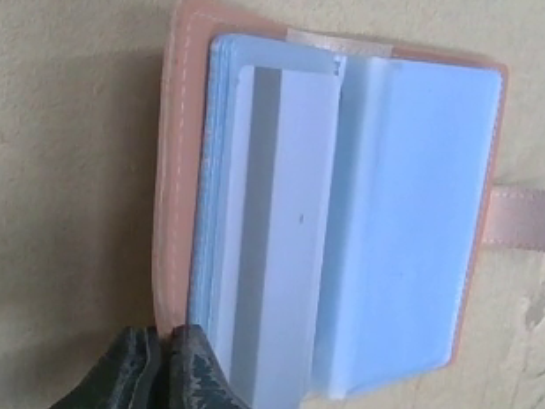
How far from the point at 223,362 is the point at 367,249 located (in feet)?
0.208

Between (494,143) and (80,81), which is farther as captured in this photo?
(494,143)

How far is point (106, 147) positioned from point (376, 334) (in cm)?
10.0

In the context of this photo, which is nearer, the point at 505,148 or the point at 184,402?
the point at 184,402

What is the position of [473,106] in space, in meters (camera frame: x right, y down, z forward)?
(0.058, -0.029, 0.229)

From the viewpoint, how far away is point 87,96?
0.528 feet

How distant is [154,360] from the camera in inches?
5.00

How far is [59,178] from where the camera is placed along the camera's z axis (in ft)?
0.525

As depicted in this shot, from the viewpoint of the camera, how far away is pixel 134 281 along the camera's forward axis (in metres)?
0.179

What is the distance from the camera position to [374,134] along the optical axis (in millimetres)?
204

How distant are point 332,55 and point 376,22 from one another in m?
0.037

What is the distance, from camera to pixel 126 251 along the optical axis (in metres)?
0.175

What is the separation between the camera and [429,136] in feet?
0.715

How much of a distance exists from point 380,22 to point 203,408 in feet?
0.487

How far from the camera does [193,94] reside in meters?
0.148

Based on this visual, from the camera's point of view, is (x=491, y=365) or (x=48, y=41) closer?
(x=48, y=41)

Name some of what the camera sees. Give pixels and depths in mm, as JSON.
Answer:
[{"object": "card holder", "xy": [175, 138], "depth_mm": 147}]

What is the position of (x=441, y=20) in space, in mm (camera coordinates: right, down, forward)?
(51, -56, 235)
